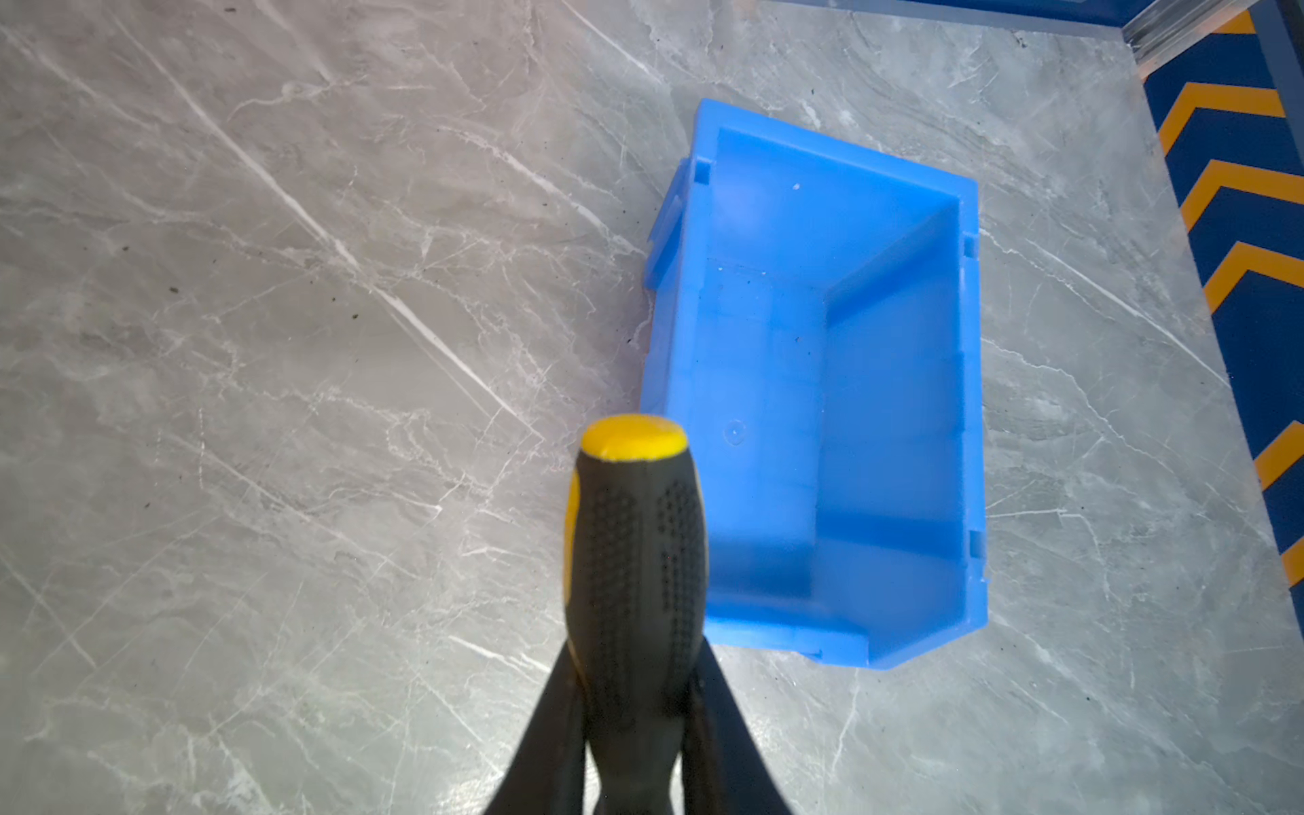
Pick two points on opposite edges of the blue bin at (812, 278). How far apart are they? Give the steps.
Physical span ≈ 25.3 cm
Edges: (805, 130), (817, 661)
Span in the image = sqrt((817 - 805)^2 + (661 - 130)^2) = 531 px
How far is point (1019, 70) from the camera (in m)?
0.424
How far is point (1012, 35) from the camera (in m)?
0.431
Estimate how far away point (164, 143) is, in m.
0.268
